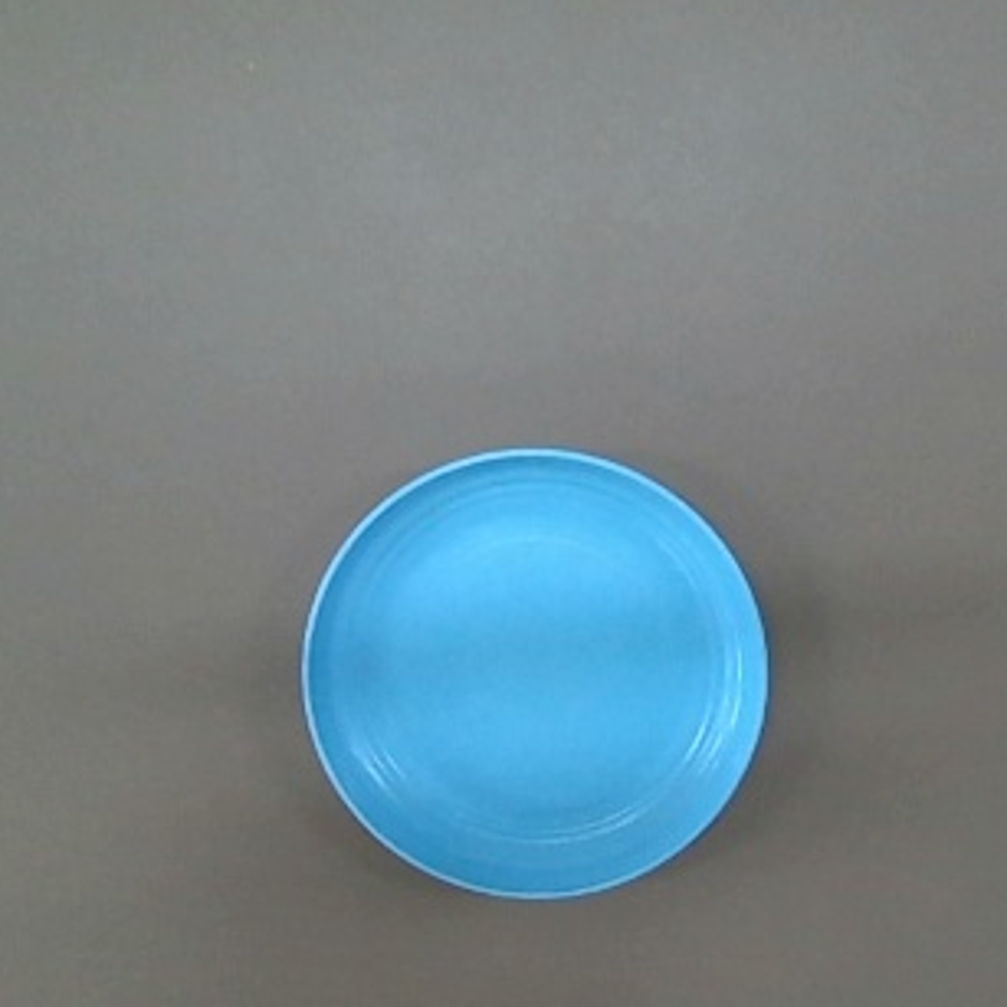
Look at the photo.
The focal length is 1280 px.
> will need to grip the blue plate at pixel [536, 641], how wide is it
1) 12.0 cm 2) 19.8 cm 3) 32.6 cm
2)
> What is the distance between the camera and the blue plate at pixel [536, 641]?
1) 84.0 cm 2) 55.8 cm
2)
